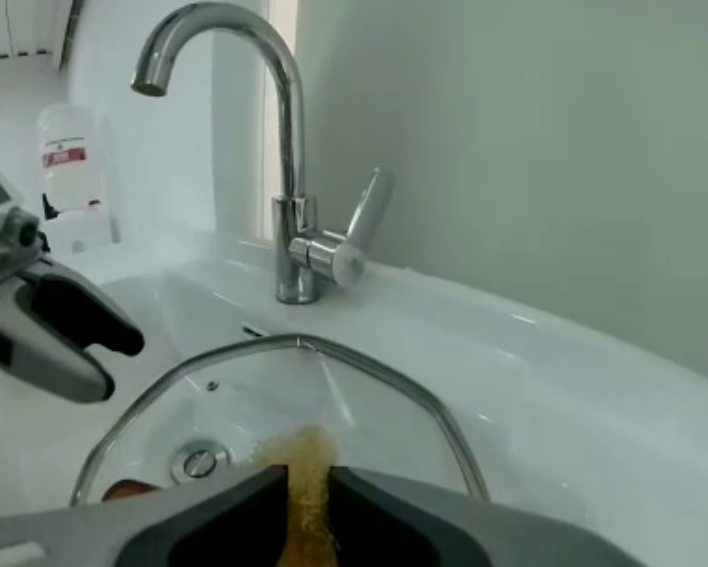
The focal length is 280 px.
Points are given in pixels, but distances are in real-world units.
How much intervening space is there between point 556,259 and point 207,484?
1.304 feet

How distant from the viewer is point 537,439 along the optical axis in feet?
0.50

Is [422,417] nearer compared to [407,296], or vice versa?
[422,417]

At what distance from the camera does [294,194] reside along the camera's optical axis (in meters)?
0.26

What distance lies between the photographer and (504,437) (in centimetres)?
15.0

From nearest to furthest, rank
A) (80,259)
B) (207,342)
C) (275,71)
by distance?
(275,71), (207,342), (80,259)

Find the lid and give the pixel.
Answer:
(281, 391)

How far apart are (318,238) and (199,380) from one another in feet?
0.84

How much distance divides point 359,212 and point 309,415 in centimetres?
18.0

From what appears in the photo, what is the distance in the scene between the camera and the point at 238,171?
47.7 centimetres

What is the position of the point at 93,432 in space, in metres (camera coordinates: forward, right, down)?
(0.220, -0.312, 0.171)

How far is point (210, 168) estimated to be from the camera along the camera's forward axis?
43.5cm

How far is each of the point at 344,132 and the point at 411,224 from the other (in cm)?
18.9

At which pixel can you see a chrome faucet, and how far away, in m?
(288, 119), 0.236 m

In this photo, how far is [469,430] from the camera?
161 millimetres

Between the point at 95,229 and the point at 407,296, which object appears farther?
the point at 95,229

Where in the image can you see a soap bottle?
[67, 170]

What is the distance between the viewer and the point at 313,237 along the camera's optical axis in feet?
0.83

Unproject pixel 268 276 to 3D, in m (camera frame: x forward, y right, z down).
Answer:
(0.358, -0.111, -0.011)

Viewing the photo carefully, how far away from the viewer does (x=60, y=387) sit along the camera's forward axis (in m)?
0.11
